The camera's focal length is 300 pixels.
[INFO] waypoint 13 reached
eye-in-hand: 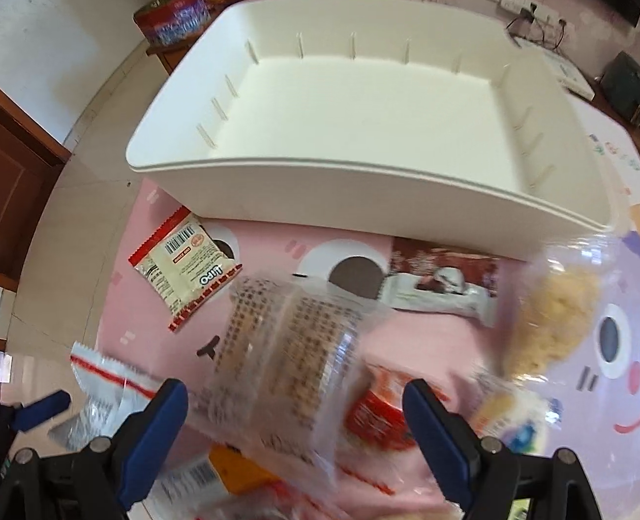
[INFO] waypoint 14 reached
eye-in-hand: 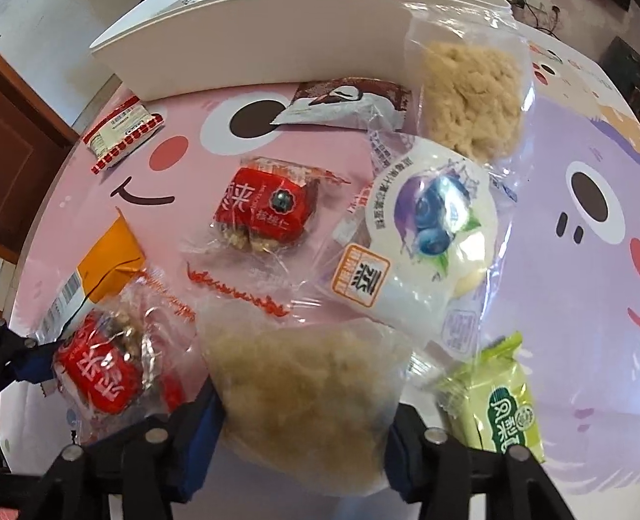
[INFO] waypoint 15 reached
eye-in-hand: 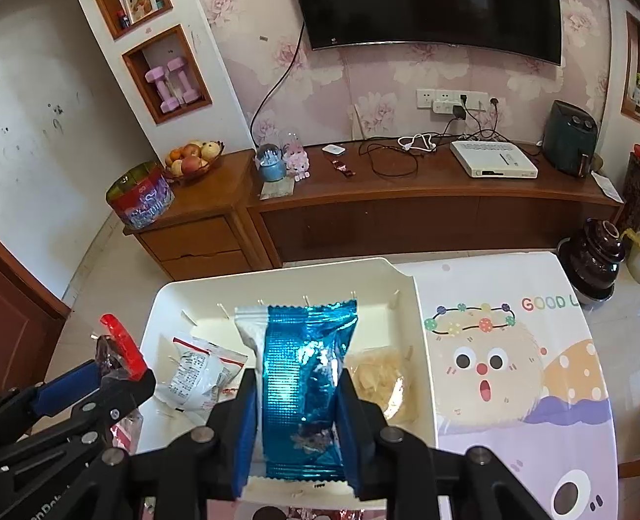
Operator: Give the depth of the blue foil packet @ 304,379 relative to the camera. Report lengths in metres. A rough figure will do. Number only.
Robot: 0.10
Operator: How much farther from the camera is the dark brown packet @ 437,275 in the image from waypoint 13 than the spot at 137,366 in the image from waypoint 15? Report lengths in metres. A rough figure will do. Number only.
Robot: 0.06
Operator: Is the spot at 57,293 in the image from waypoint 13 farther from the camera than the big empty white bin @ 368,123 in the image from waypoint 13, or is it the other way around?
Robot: spot at 57,293 in the image from waypoint 13
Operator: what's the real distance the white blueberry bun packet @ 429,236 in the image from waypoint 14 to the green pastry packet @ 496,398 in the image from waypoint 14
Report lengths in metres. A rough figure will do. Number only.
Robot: 0.07
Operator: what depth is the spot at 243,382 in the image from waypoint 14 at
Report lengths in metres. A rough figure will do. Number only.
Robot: 0.09
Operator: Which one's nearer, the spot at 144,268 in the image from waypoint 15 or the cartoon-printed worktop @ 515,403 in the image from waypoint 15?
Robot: cartoon-printed worktop @ 515,403 in the image from waypoint 15
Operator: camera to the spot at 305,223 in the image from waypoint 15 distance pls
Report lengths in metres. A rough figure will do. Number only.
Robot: 1.19
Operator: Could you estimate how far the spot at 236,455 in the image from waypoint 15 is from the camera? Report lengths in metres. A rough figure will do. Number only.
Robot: 0.06
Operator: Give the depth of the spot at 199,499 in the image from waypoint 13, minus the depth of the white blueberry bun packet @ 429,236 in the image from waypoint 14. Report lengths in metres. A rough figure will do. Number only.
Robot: 0.04
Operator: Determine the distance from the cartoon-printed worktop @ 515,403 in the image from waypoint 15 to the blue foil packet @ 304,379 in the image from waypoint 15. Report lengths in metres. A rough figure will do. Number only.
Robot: 0.31
